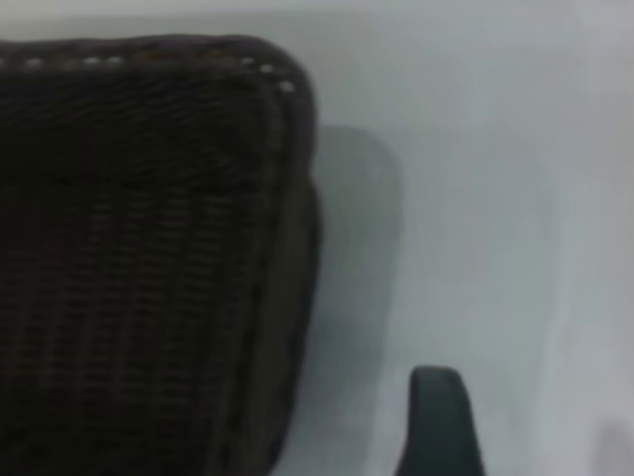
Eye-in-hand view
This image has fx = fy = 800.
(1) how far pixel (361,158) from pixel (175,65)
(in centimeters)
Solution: 11 cm.
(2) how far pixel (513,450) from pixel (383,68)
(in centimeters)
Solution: 18 cm.
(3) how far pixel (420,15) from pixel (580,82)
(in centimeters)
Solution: 8 cm.
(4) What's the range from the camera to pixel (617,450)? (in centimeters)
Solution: 29 cm.
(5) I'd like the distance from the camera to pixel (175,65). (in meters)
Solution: 0.28 m.
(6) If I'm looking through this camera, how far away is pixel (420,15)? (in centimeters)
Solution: 37 cm.
